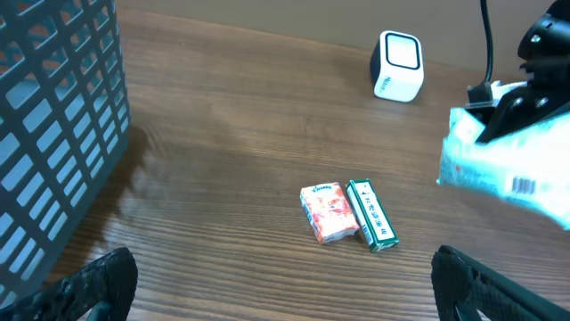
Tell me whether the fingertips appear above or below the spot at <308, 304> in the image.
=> Above
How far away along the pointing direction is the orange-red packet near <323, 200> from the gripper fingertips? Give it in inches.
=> Roughly 9.4in
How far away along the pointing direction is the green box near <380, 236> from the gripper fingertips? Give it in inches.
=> Roughly 8.1in
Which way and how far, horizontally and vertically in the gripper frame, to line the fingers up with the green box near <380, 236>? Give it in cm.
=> 11.7cm right and 16.6cm down
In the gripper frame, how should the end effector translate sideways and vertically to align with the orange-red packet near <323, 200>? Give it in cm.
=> 4.9cm right and 13.5cm down
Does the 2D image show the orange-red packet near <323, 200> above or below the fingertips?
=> Above
